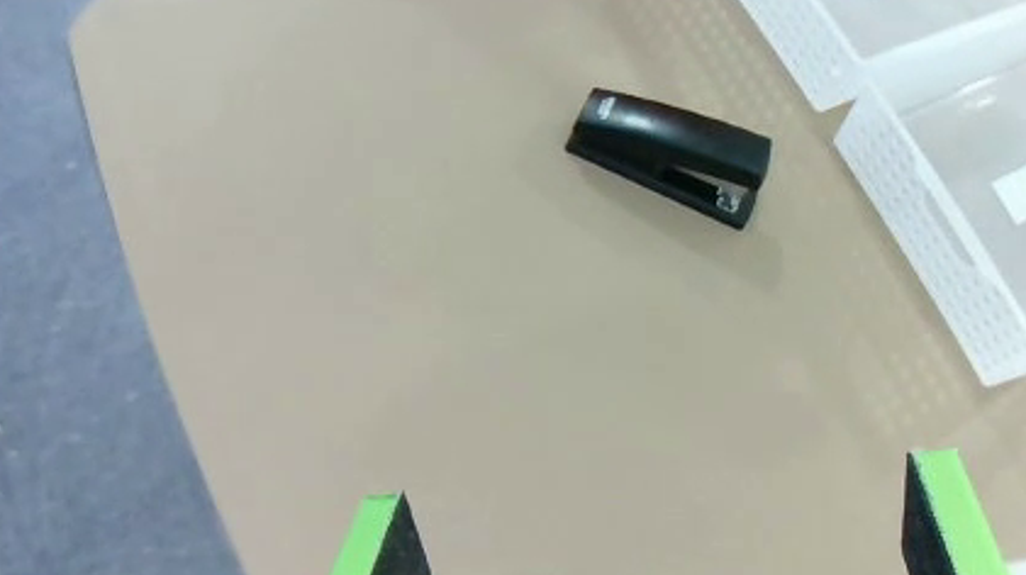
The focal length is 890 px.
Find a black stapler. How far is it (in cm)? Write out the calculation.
Position in the image: (671, 157)
Opposite edges: (578, 118), (760, 186)
Span in the image = √((760 - 578)² + (186 - 118)²) = 194 px
Actual span ≈ 11.2 cm
Depth = focal length × actual span / span in the image = 890 × 11.2 / 194 = 51.4 cm
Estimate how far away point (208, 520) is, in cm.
124.5
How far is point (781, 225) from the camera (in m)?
0.541
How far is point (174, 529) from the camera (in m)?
1.228
